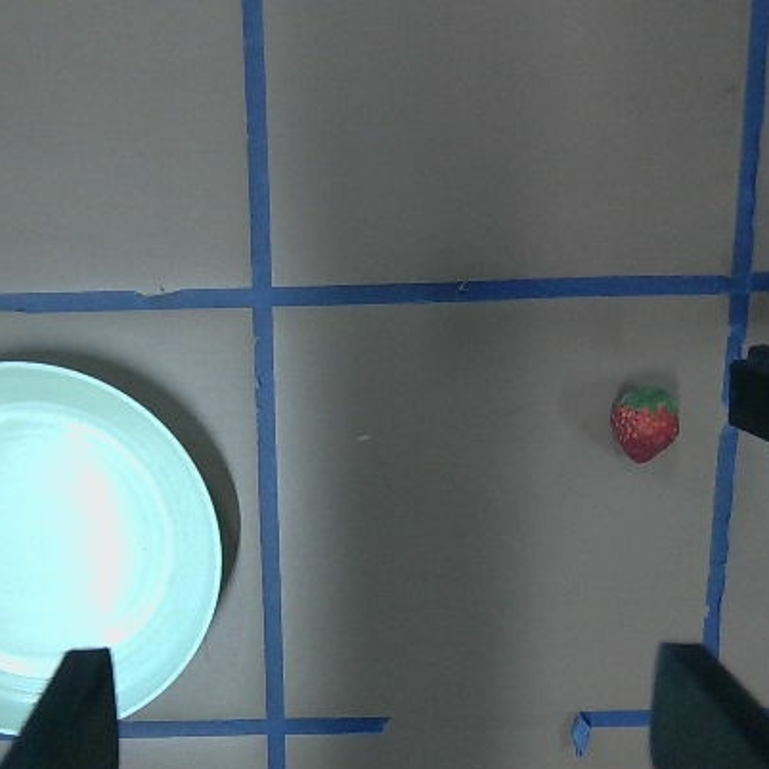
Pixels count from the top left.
Input: Would moving the gripper left in the camera's view bring it closer to the strawberry located at (643,419)?
Output: no
Input: To centre the strawberry located at (643,419) in the shot, which way should the camera pan, right or left?
Output: right
